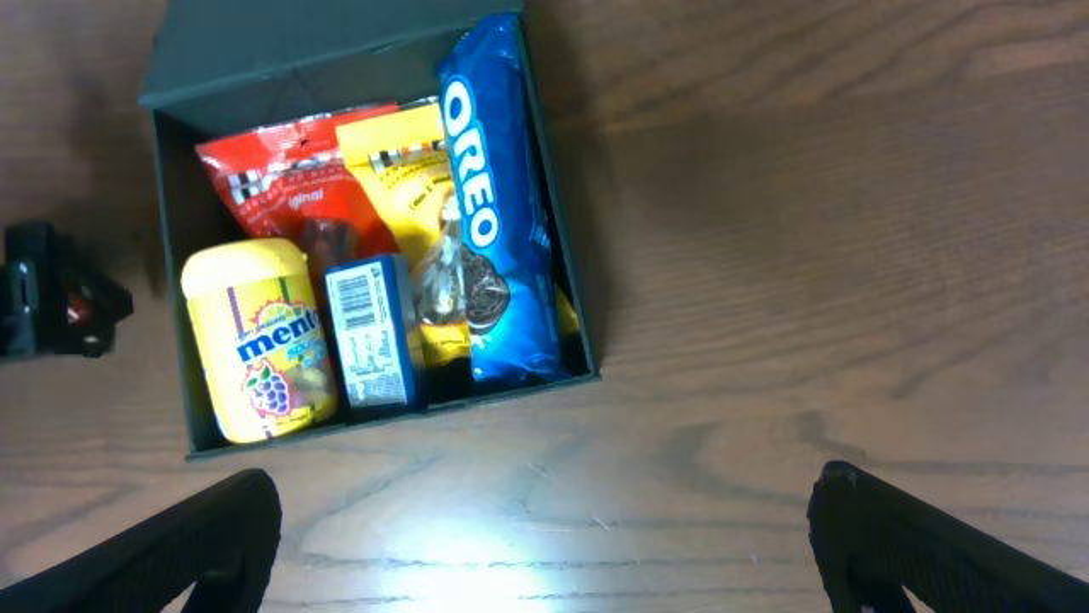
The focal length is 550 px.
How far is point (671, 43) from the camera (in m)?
0.34
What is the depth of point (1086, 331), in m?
0.30
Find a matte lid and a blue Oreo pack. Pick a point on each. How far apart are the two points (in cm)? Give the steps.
Matte lid: pixel (228, 41), depth ≈ 28.0 cm
Blue Oreo pack: pixel (504, 222), depth ≈ 24.7 cm
Difference across the image ≈ 17.3 cm
Depth difference = 28.0 − 24.7 = 3.3 cm
Distance = √(difference across the image² + depth difference²) = √(17.3² + 3.3²) = 17.6 cm
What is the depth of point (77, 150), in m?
0.37
